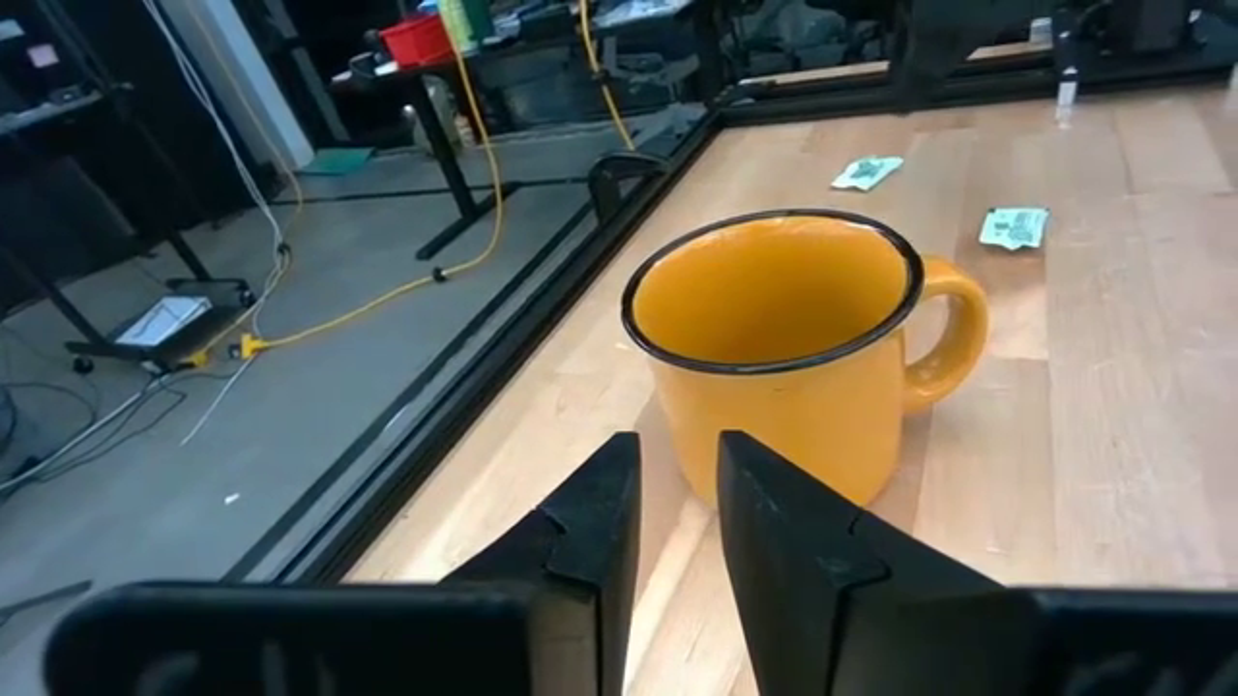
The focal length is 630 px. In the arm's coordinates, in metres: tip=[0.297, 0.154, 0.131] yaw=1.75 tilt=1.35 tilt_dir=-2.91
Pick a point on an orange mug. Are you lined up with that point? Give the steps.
Orange mug: at (770, 300)
Where the gripper would land if lowered straight down: below the image
Error right in the image ≈ 0.041 m
Error up in the image ≈ 0.177 m
Image right, in the arm's axes = (cos(yaw), sin(yaw)) = (cos(1.75), sin(1.75)) = (-0.178, 0.984)
Image up, in the arm's axes = (-sin(yaw), cos(yaw)) = (-0.984, -0.178)
Move = error right * image right + error up * image up = 0.041 * (-0.178, 0.984) + 0.177 * (-0.984, -0.178) = (-0.181, 0.009) m
Goal = tip + move = (0.297, 0.154) + (-0.181, 0.009) = (0.116, 0.163) m
Length of the move = sqrt((-0.181)^2 + 0.009^2) = 0.181 m
Lined up (within 0.02 m)? 0.181 >= 0.02, so no
